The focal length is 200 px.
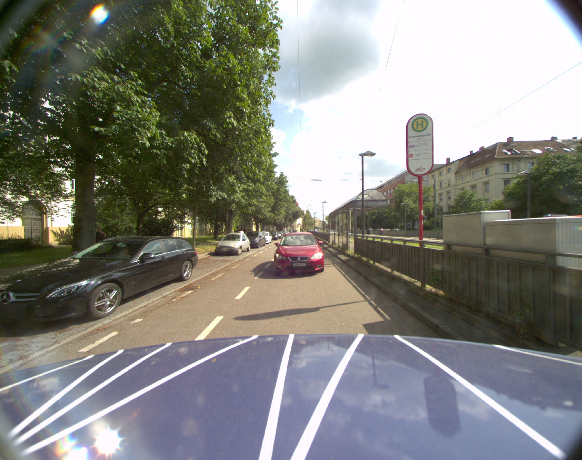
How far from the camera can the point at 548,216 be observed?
71.0 ft

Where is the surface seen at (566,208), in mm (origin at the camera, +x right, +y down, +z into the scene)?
(26306, -2303, 19581)

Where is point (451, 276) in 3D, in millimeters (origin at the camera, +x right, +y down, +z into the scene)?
(2479, 684, 3184)

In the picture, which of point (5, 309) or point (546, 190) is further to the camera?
point (546, 190)

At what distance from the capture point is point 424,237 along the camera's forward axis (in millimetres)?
4503

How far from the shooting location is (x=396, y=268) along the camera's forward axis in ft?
17.4

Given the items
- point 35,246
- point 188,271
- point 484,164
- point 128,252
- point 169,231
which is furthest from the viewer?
point 484,164

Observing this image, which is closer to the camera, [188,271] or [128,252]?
[128,252]

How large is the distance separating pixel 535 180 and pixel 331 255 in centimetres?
2691

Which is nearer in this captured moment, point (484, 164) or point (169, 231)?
point (169, 231)

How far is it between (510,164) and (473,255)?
2293 inches

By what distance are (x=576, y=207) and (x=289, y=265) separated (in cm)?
3203

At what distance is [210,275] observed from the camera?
26.5 feet

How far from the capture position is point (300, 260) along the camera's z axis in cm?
663

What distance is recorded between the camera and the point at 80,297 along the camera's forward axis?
3.39 metres

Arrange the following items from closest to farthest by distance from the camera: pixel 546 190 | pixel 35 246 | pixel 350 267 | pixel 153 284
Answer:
pixel 153 284, pixel 350 267, pixel 35 246, pixel 546 190

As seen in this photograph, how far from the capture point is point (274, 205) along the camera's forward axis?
37.7 m

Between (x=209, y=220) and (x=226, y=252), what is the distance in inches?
942

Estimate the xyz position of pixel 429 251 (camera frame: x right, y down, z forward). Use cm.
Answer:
(262, 36, 391)

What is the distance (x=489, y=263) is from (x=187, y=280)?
7.39 meters

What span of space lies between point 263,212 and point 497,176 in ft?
157

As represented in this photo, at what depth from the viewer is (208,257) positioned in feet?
41.7

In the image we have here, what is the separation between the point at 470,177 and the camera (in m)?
47.6
